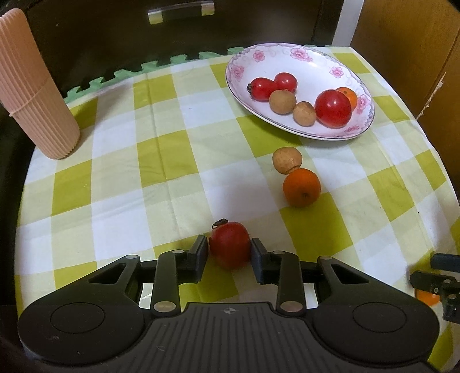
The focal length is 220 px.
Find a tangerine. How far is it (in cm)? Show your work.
Pixel: (301, 185)
Edges: (293, 170), (310, 204)
Apparent size = √((310 - 293)² + (204 - 170)²) = 38 px
Actual size ≈ 3.2 cm
Depth = focal length · actual size / apparent size = 220 · 3.2 / 38 = 18.5 cm
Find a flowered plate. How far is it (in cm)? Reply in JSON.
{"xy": [318, 71], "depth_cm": 25.5}
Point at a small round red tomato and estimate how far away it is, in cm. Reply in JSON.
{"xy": [333, 108], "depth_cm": 19.1}
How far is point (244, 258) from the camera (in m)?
0.144
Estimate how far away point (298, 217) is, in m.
0.184
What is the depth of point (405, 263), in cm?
16.1
